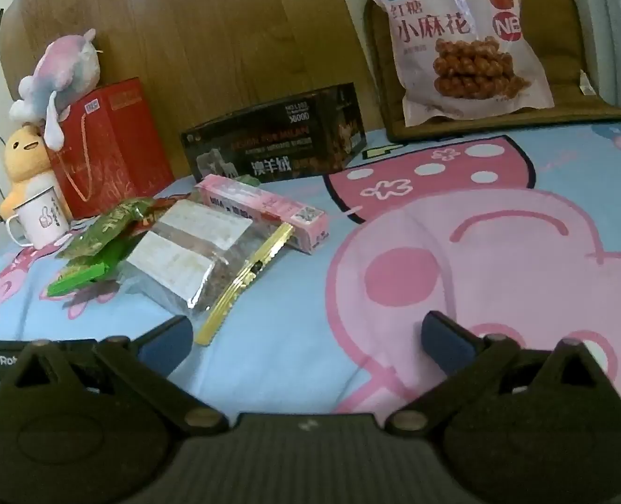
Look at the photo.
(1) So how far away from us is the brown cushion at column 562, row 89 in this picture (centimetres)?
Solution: Maybe 39 cm.
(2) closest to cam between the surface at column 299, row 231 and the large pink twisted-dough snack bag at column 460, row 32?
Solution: The surface at column 299, row 231 is the nearer one.
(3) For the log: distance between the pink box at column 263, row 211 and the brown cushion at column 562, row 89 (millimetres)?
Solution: About 508 mm, straight-line.
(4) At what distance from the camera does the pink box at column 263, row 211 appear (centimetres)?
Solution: Estimated at 23 cm.
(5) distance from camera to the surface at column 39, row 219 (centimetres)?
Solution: About 44 cm.
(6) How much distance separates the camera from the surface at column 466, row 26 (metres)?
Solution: Its depth is about 0.33 m.
